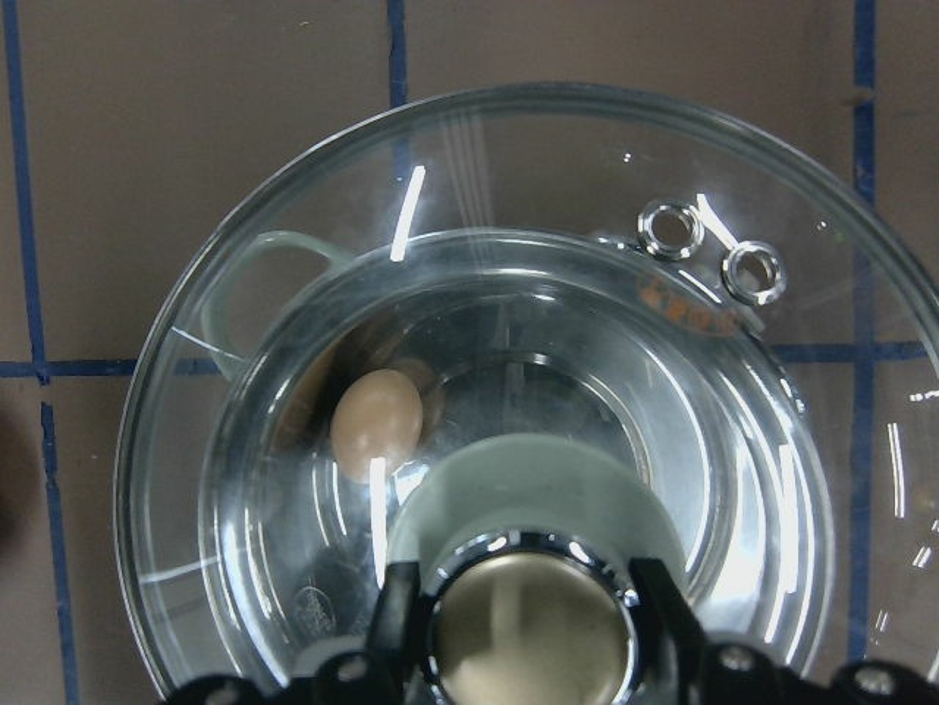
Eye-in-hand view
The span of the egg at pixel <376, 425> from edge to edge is 4.0 cm.
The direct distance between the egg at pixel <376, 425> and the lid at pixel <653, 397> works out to 11.3 cm.
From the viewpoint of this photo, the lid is 27.6 cm away.
